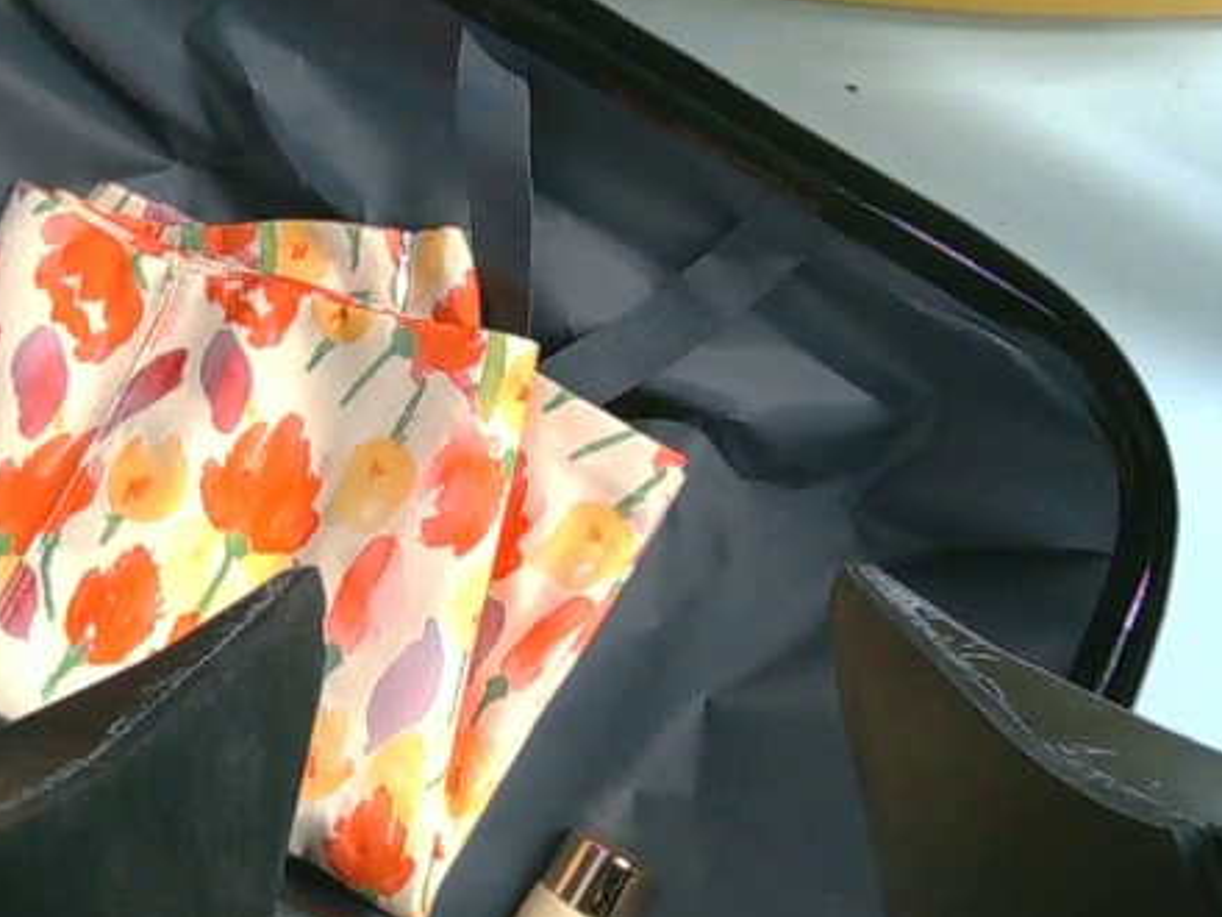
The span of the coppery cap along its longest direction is 3.4 cm.
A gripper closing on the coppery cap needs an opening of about 2.2 cm.
